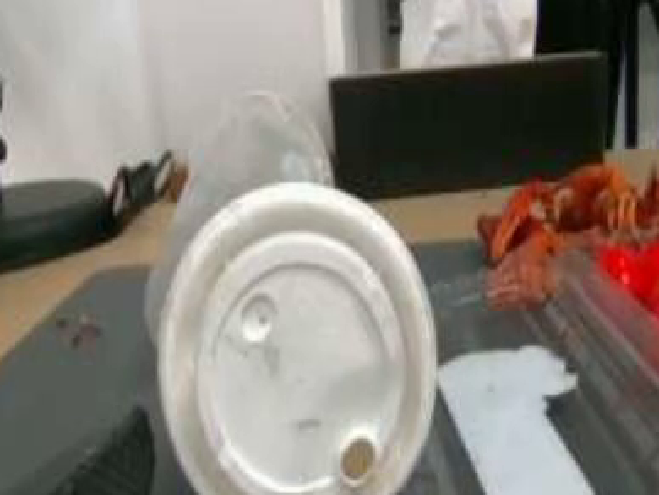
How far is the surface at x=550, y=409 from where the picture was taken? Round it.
13 in
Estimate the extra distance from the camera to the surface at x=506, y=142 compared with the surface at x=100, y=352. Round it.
7 in
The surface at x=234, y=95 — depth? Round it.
30 in
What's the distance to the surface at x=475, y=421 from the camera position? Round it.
13 in
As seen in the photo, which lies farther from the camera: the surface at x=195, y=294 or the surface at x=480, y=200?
the surface at x=480, y=200
